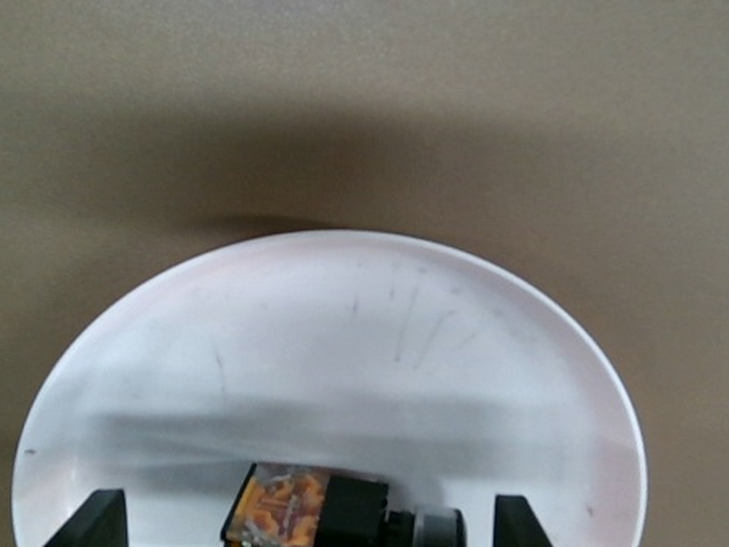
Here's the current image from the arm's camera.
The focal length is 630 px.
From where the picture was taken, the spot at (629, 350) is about 0.191 metres away.
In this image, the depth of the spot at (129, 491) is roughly 0.192 metres.
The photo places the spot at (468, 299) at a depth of 0.179 metres.
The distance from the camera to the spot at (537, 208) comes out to 0.176 metres.
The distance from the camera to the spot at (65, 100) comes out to 0.160 metres.
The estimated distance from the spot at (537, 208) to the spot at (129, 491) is 0.150 metres.
